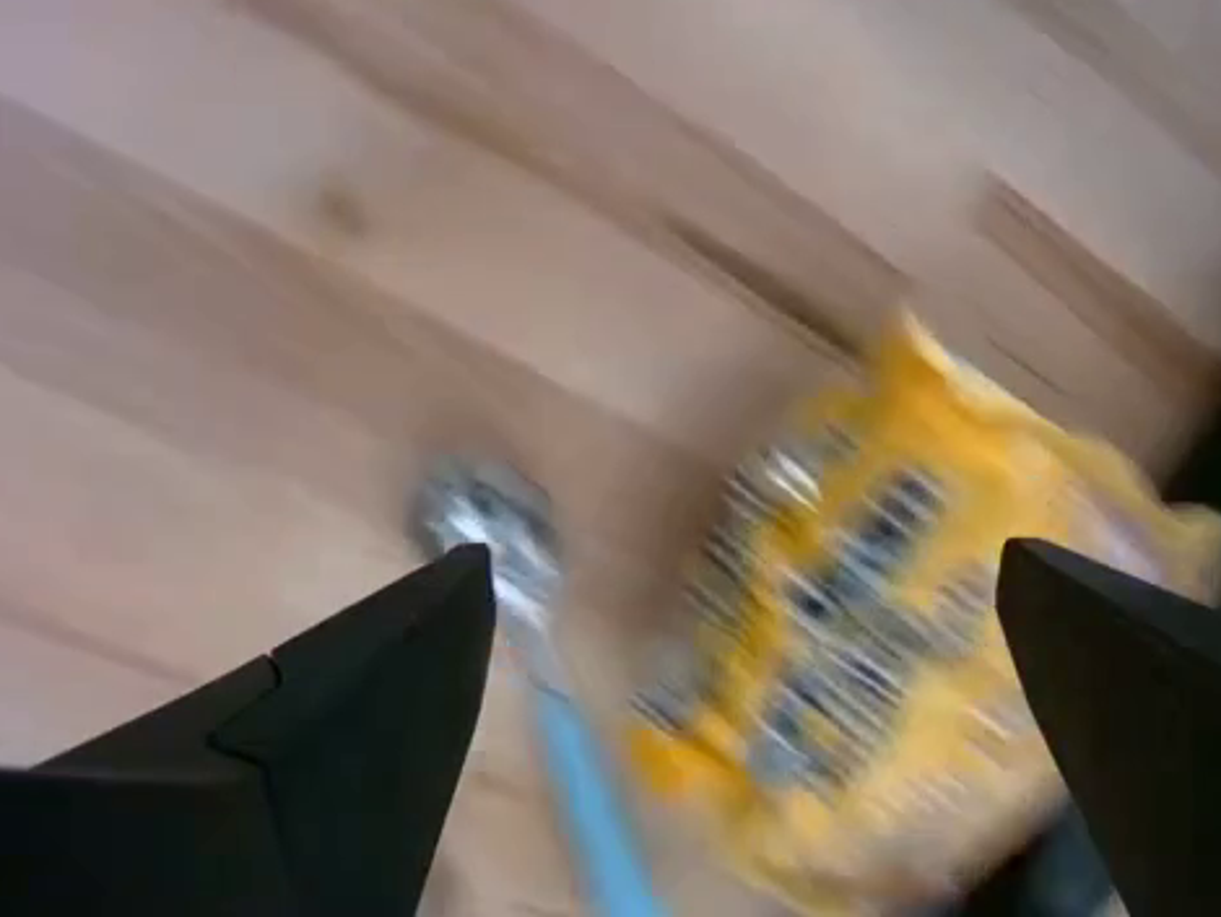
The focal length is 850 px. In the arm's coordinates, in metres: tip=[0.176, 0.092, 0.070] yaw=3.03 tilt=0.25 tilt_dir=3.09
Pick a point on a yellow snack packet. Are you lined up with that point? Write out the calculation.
Yellow snack packet: pixel (863, 619)
Where the gripper would land: (643, 399)
Gap right in the image ≈ 0.034 m
Gap up in the image ≈ -0.034 m
Image right, in the arm's axes = (cos(yaw), sin(yaw)) = (cos(3.03), sin(3.03)) = (-0.994, 0.111)
Image up, in the arm's axes = (-sin(yaw), cos(yaw)) = (-0.111, -0.994)
Move = gap right × image right + gap up × image up = 0.034 × (-0.994, 0.111) + (-0.034) × (-0.111, -0.994) = (-0.030, 0.038) m
Target = tip + move = (0.176, 0.092) + (-0.030, 0.038) = (0.146, 0.130) m
Length of the move = √((-0.030)² + 0.038²) = 0.048 m
Lined up (within 0.02 m)? 0.048 ≥ 0.02, so no
